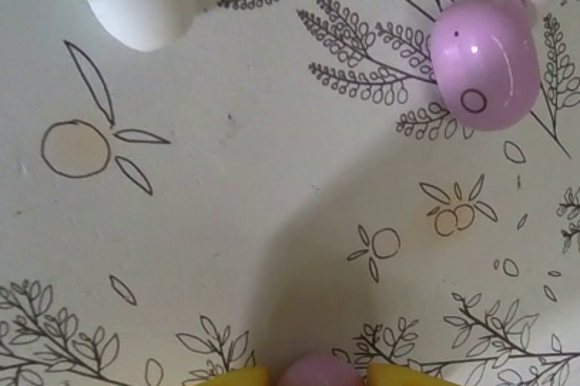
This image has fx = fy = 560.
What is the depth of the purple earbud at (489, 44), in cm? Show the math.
Actual span ≈ 1.5 cm
Edge pixels: (430, 41), (534, 47)
Span in the image = √((534 − 430)² + (47 − 41)²) = 104 px
Depth = focal length × actual span ÷ span in the image = 560 × 1.5 ÷ 104 = 8.1 cm
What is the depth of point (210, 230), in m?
0.08
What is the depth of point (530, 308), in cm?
11.6
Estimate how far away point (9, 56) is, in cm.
6.8
